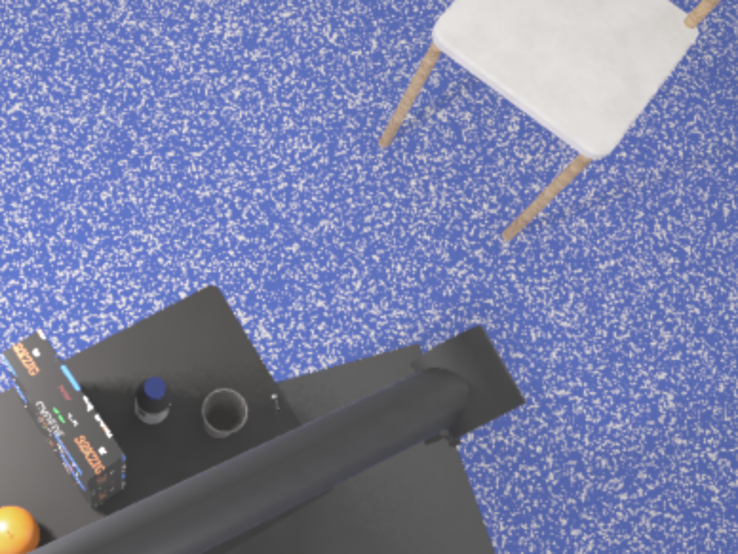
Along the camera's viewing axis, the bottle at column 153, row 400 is 131 centimeters out.
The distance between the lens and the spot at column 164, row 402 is 133 centimeters.
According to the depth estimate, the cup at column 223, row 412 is 145 centimeters from the camera.
